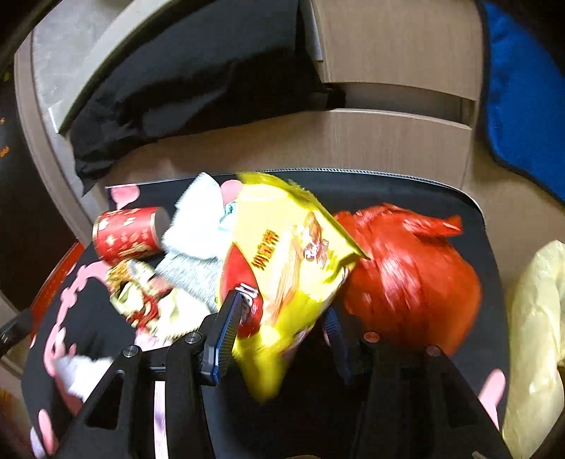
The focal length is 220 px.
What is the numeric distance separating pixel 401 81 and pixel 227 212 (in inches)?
7.74

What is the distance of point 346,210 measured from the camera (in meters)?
0.21

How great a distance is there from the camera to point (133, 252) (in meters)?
0.20

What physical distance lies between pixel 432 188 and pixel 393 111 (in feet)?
0.30

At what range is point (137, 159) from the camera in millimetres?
333

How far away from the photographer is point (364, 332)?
79 millimetres

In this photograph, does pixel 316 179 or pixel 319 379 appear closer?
pixel 319 379

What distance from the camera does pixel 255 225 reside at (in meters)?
0.11

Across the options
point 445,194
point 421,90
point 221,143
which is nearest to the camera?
point 421,90

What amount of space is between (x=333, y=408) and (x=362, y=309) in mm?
67

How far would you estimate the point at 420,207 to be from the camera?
0.609 ft

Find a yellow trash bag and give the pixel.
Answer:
(537, 335)

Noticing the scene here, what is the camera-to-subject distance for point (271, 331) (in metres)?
0.10

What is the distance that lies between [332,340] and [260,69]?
0.20 meters

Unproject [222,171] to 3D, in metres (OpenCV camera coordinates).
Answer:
(-0.083, -0.097, 0.292)

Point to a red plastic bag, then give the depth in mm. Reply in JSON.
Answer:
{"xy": [406, 272], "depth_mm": 84}

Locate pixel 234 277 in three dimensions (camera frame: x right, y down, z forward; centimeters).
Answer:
(-2.4, 2.0, 11.0)

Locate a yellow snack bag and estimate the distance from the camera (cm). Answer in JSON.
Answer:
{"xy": [286, 268], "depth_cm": 10.0}

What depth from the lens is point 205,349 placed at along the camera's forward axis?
70 mm

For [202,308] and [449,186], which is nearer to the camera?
[202,308]
